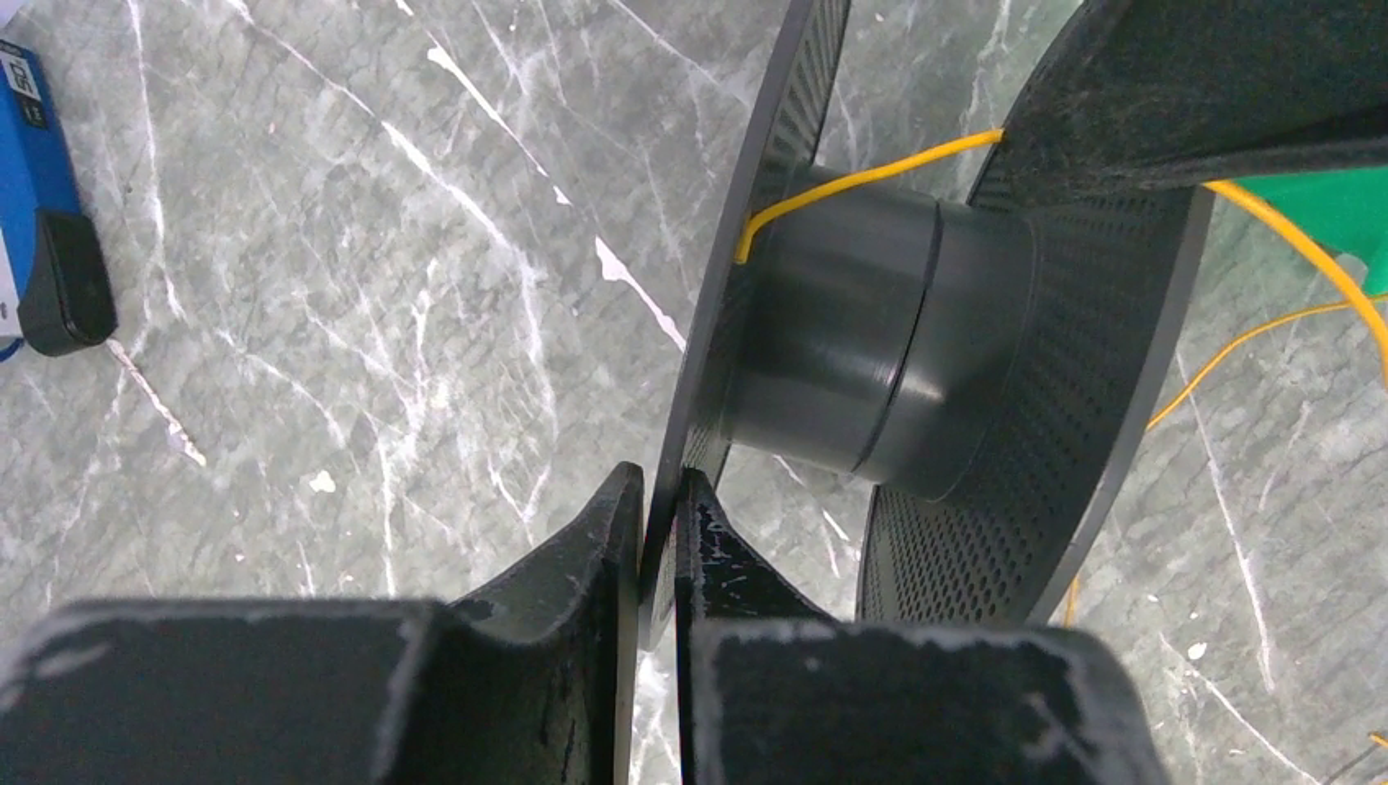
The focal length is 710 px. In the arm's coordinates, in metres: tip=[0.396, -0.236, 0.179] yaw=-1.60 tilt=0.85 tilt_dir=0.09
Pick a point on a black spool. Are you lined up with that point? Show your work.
Black spool: pixel (868, 352)
Going straight down, the gripper lands at: (731, 418)
Gap right in the picture ≈ 0.044 m
Gap up in the picture ≈ 0.027 m
Picture right, in the arm's axes = (cos(yaw), sin(yaw)) = (cos(-1.60), sin(-1.60)) = (-0.029, -1.000)
Picture up, in the arm's axes = (-sin(yaw), cos(yaw)) = (1.000, -0.029)
Move = gap right × picture right + gap up × picture up = 0.044 × (-0.029, -1.000) + 0.027 × (1.000, -0.029) = (0.026, -0.045) m
Goal = tip + move = (0.396, -0.236) + (0.026, -0.045) = (0.422, -0.281) m
Distance to move = √(0.026² + (-0.045)²) = 0.052 m
Lined up (within 0.02 m)? 0.052 ≥ 0.02, so no
